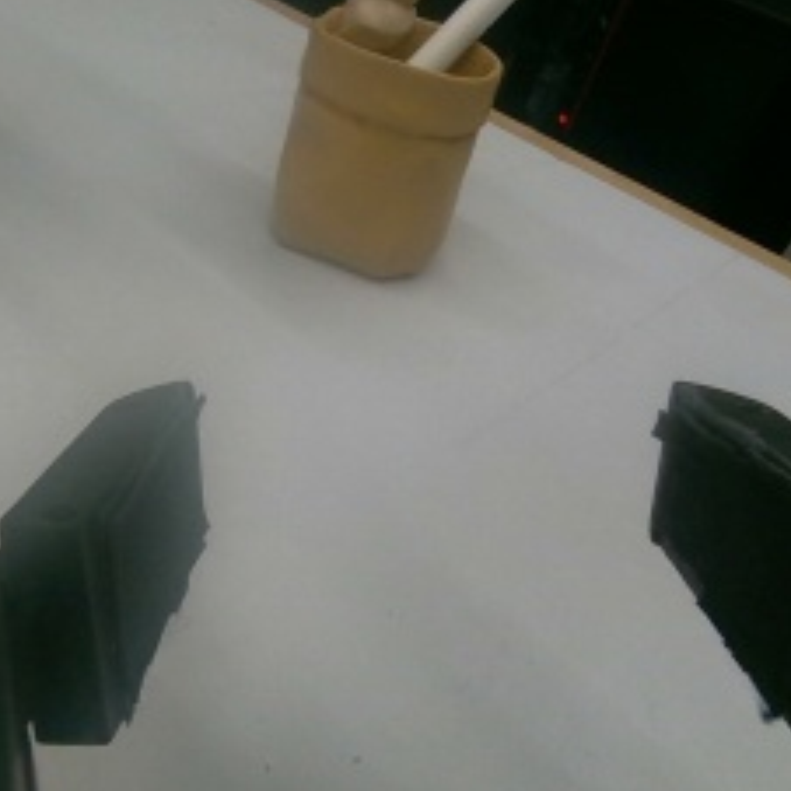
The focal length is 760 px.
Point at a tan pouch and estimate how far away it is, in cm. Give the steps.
Position in the image: (390, 117)
Edges: (294, 114), (464, 171)
Span in pixels = √((464 − 294)² + (171 − 114)²) = 179 px
Real span ≈ 6.1 cm
Distance from the camera = focal length × real span ÷ span in pixels = 760 × 6.1 ÷ 179 = 25.9 cm
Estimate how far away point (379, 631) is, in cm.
16.3
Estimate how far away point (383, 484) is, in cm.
19.9
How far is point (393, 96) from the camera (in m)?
0.24
